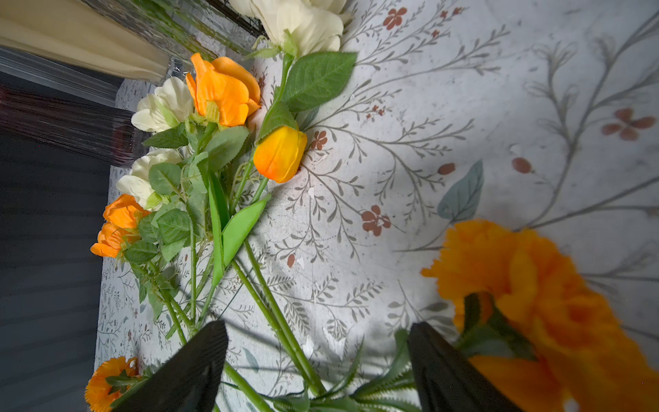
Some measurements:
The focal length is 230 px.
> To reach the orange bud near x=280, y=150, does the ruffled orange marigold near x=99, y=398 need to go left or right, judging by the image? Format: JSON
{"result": "right"}
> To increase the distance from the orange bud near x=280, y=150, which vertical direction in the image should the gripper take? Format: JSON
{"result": "down"}
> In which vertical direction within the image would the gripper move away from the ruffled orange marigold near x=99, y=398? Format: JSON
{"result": "up"}
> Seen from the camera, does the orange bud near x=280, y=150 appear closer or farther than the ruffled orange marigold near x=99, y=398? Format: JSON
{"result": "closer"}
